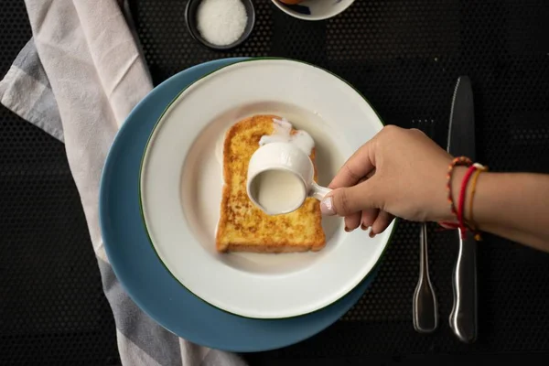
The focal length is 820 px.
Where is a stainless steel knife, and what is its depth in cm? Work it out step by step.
Location: (468, 242)
Opposite edges: (462, 76), (466, 341)
Apparent span = √((466 − 462)² + (341 − 76)²) = 265 px
True span ≈ 23.9 cm
Distance from the camera = focal length × true span / apparent span = 820 × 23.9 / 265 = 74.0 cm
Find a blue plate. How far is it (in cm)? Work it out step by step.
Location: (152, 270)
Opposite edges: (116, 135), (248, 349)
Apparent span = √((248 − 116)² + (349 − 135)²) = 251 px
True span ≈ 22.2 cm
Distance from the camera = focal length × true span / apparent span = 820 × 22.2 / 251 = 72.5 cm
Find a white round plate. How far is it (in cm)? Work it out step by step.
Location: (200, 188)
Opposite edges: (252, 317), (255, 60)
Apparent span = √((255 − 252)² + (317 − 60)²) = 257 px
True span ≈ 22.6 cm
Distance from the camera = focal length × true span / apparent span = 820 × 22.6 / 257 = 72.1 cm
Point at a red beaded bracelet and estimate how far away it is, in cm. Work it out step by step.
Location: (463, 199)
Opposite edges: (461, 236), (470, 166)
Apparent span = √((470 − 461)² + (236 − 166)²) = 71 px
True span ≈ 5.2 cm
Distance from the camera = focal length × true span / apparent span = 820 × 5.2 / 71 = 60.1 cm
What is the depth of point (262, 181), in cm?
67.9
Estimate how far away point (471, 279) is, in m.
0.74
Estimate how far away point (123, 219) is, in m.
0.73
